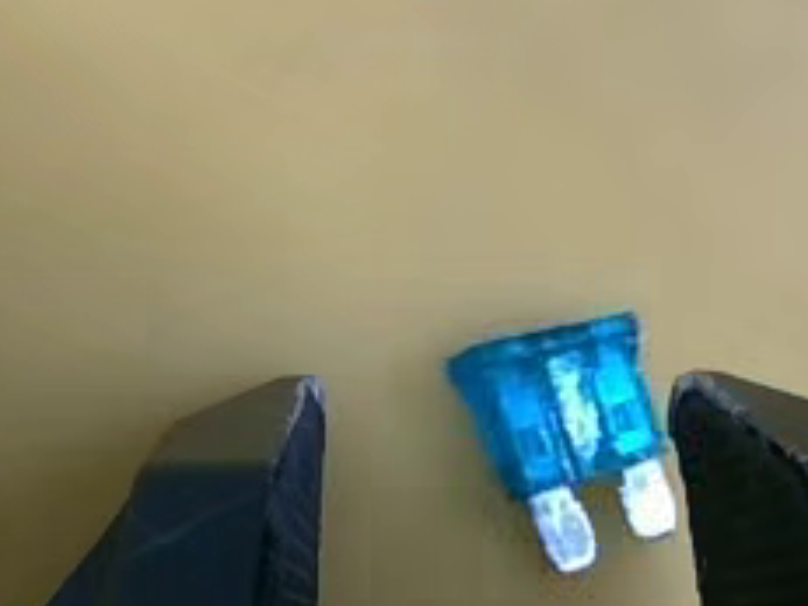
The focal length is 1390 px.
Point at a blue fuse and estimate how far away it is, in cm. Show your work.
Pixel: (561, 404)
Edge pixels: (539, 330), (591, 562)
Span in pixels = sqrt((591 - 539)^2 + (562 - 330)^2) = 238 px
True span: about 1.9 cm
Distance from the camera = focal length * true span / span in pixels = 1390 * 1.9 / 238 = 11.1 cm
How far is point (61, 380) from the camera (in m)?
0.098
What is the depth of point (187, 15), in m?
0.118
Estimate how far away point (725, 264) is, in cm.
13.8
